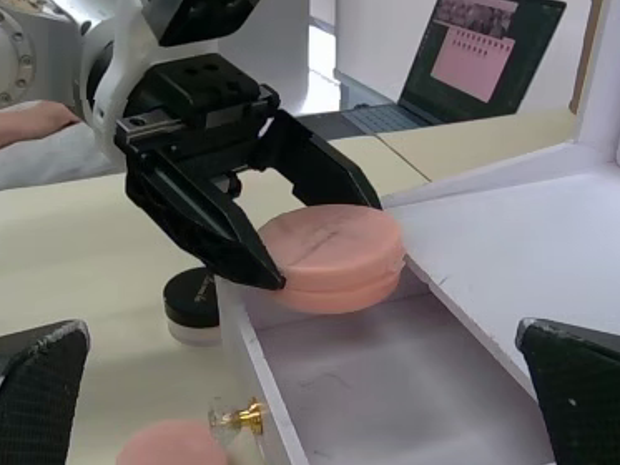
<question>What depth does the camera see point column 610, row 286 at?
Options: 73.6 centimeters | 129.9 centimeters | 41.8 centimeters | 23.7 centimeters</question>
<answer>23.7 centimeters</answer>
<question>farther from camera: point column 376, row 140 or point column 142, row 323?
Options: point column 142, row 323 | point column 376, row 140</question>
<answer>point column 376, row 140</answer>
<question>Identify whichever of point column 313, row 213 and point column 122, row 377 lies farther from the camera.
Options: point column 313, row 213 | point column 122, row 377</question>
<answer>point column 122, row 377</answer>
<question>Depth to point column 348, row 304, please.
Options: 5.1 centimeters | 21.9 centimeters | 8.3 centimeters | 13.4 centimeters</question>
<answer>21.9 centimeters</answer>
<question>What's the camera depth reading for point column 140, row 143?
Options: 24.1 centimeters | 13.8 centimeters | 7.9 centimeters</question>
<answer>24.1 centimeters</answer>
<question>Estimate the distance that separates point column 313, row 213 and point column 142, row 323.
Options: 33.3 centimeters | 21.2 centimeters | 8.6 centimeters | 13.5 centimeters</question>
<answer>21.2 centimeters</answer>
